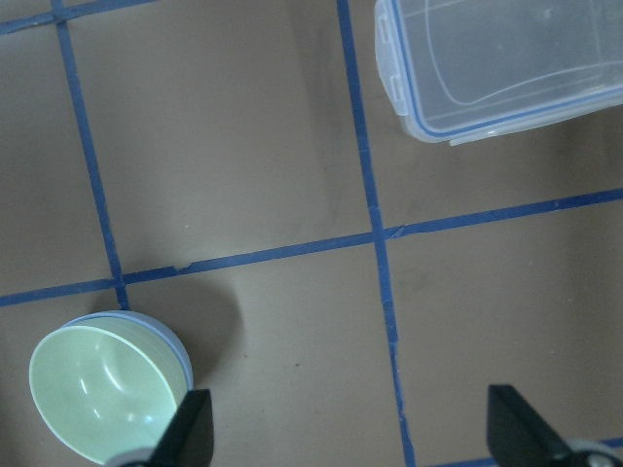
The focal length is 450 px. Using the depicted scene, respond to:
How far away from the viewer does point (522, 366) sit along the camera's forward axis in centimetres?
42.4

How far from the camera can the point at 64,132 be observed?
405 mm

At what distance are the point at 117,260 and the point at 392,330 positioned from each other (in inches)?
10.45

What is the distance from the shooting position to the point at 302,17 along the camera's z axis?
38.6 centimetres

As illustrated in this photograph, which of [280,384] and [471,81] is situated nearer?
[471,81]

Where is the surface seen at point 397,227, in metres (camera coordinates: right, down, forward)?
(0.076, -0.006, 0.410)

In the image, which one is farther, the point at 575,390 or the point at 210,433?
the point at 575,390

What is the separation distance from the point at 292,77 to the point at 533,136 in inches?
8.52

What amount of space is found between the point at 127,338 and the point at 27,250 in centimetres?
16.1

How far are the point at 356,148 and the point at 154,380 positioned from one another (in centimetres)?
28.6

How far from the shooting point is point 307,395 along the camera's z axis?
0.436 metres

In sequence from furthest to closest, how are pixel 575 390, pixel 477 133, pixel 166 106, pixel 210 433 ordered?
pixel 575 390 → pixel 166 106 → pixel 477 133 → pixel 210 433

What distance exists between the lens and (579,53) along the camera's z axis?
33.4cm

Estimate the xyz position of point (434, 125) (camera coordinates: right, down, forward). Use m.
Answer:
(0.086, -0.077, 0.322)

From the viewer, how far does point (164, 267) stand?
42.2cm

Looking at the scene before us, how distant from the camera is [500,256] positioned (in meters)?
0.409

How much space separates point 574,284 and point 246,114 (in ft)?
1.091

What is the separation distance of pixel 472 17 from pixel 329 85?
124mm

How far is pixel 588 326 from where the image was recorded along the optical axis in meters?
0.416

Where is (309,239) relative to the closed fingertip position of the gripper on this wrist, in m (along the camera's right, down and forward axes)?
(-0.016, -0.052, 0.254)

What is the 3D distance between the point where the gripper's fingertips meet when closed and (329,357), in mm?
276

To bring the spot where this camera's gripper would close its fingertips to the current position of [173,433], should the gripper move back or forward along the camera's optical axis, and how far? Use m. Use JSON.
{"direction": "back", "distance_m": 0.043}

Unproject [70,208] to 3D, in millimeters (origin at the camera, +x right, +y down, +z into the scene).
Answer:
(-223, -23, 416)

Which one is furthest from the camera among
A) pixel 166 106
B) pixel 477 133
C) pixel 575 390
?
pixel 575 390

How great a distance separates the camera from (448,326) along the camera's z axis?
42.1 centimetres

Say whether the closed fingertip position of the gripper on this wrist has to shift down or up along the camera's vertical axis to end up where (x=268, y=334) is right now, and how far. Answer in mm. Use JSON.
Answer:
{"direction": "down", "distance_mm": 38}

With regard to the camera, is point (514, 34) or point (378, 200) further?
point (378, 200)
